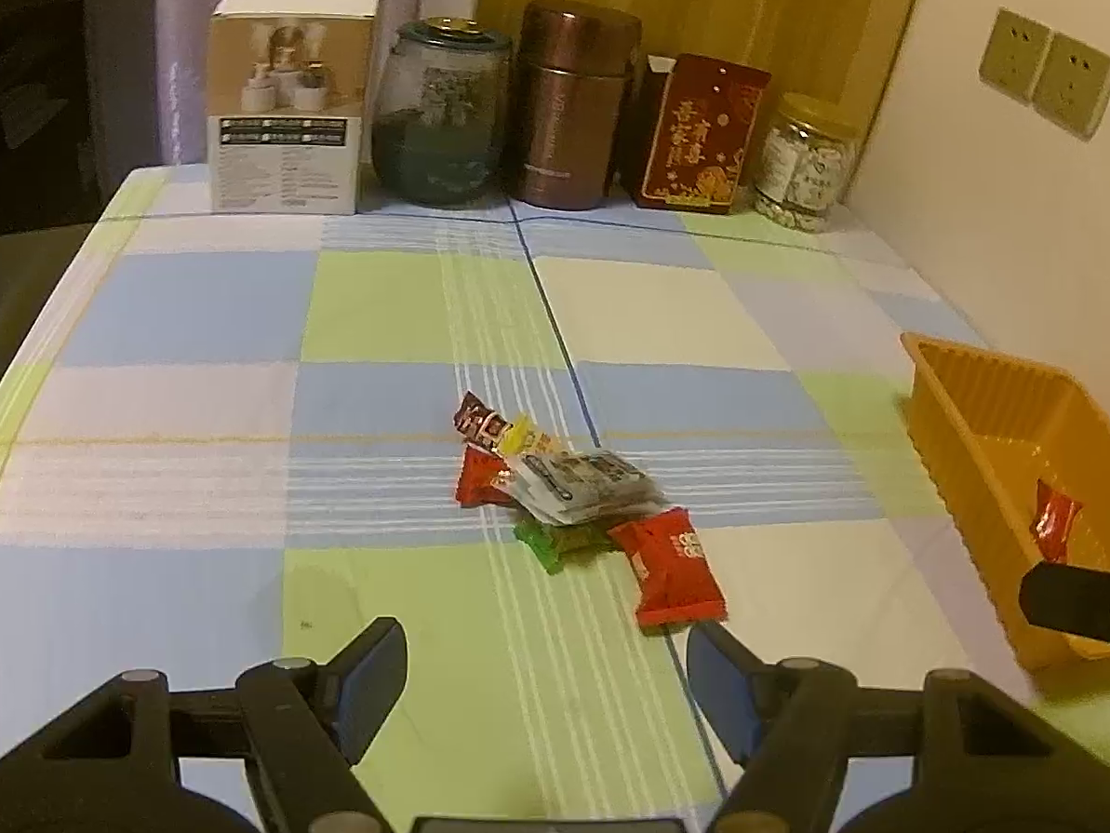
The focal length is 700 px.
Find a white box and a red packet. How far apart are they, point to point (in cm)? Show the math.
White box: pixel (290, 115), depth ≈ 49.7 cm
Red packet: pixel (675, 567), depth ≈ 32.9 cm
Gap in the image plane ≈ 43.3 cm
Depth gap = 49.7 - 32.9 = 16.8 cm
Total distance = √(gap in the image plane² + depth gap²) = √(43.3² + 16.8²) = 46.4 cm
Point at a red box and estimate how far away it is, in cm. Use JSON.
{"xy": [696, 130], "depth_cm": 62.5}
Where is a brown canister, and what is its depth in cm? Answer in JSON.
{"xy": [570, 115], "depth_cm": 58.9}
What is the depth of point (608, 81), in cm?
57.5
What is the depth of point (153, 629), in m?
0.274
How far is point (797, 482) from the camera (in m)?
0.422
